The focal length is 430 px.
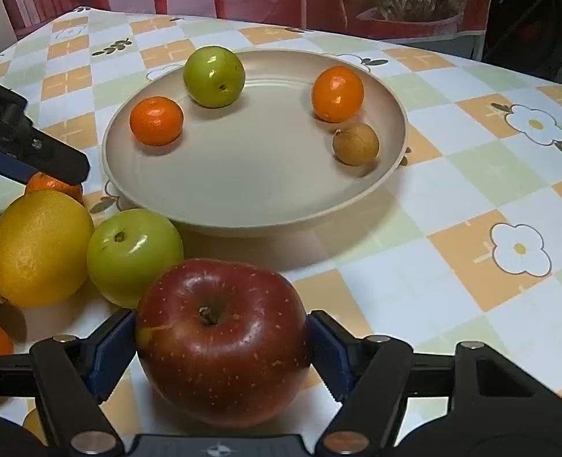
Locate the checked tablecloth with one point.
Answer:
(510, 202)

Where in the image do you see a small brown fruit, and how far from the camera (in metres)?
(356, 144), 0.249 metres

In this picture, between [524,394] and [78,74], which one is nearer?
[524,394]

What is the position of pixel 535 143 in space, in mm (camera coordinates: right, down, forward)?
(198, -62, 284)

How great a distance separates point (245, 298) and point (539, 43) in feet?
4.266

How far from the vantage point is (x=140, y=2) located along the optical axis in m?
0.770

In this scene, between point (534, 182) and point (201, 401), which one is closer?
point (201, 401)

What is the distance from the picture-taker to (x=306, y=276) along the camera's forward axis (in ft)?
0.711

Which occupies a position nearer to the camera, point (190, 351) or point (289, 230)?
point (190, 351)

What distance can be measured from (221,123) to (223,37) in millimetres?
180

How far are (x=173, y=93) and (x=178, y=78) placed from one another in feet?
0.047

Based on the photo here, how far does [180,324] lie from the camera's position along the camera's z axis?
0.388 feet

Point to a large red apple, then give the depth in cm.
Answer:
(222, 343), 11.5 cm

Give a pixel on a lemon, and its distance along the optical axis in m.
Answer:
(41, 248), 0.177 m

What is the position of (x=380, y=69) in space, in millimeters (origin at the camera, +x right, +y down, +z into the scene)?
(93, -141, 363)

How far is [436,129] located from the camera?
0.972ft

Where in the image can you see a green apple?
[213,76]

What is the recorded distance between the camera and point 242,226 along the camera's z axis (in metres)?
0.202

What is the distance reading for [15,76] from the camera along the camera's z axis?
411 millimetres

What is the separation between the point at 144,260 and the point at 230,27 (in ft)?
1.174

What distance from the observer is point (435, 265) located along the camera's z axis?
8.54 inches

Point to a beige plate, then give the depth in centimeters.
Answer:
[251, 202], 24.9 centimeters

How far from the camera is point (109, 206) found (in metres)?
0.258
